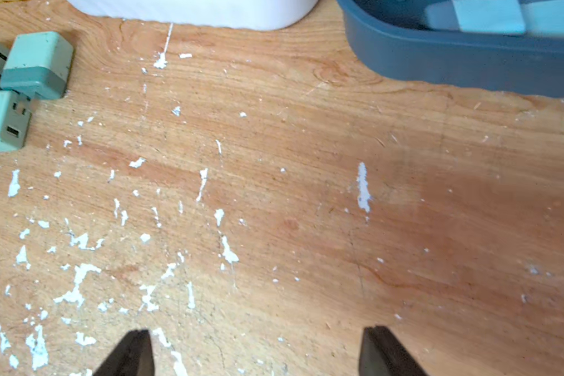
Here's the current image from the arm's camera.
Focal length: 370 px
Counting pixel columns from the left edge, does the white box at pixel (184, 0) come after the middle column? no
Moving the white box at pixel (184, 0) the least distance sideways to touch a side border, which border, left or right, would it touch? left
